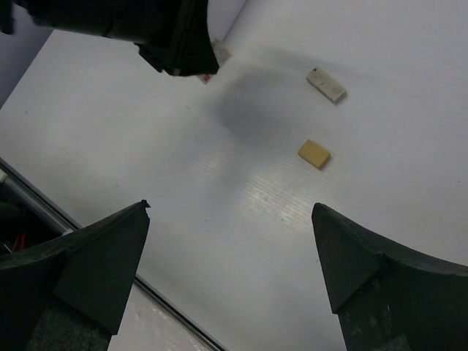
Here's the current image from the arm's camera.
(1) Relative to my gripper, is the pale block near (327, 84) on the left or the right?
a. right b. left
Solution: a
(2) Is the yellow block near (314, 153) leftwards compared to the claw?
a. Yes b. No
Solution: b
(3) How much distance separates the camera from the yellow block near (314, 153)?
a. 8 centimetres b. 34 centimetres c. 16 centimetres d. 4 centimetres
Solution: b
